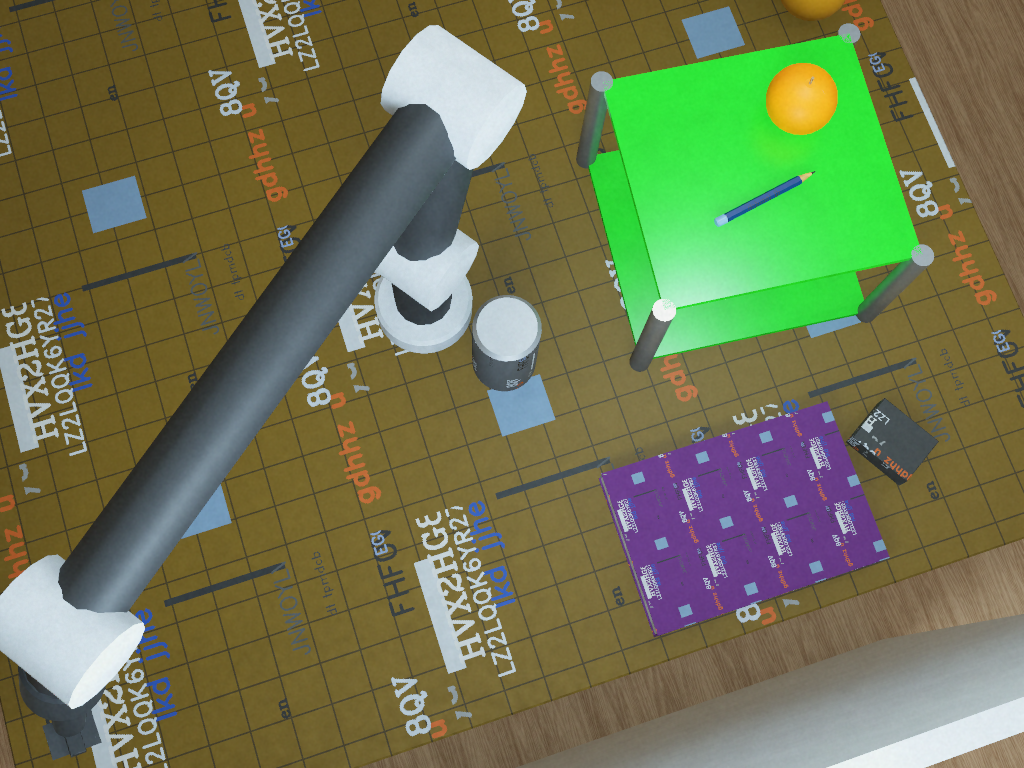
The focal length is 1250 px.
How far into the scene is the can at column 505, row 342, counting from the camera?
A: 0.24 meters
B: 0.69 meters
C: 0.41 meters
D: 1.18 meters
D
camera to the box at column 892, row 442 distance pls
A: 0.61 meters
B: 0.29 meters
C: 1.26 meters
C
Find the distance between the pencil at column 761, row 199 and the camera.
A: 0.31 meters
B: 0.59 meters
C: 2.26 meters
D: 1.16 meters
D
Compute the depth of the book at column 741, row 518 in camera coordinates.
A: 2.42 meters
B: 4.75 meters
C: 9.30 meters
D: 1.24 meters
D
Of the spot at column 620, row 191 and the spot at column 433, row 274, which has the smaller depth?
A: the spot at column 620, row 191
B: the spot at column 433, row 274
B
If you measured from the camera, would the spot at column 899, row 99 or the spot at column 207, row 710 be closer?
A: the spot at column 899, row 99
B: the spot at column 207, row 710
B
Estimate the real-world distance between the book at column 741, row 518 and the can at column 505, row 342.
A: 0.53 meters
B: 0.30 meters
B
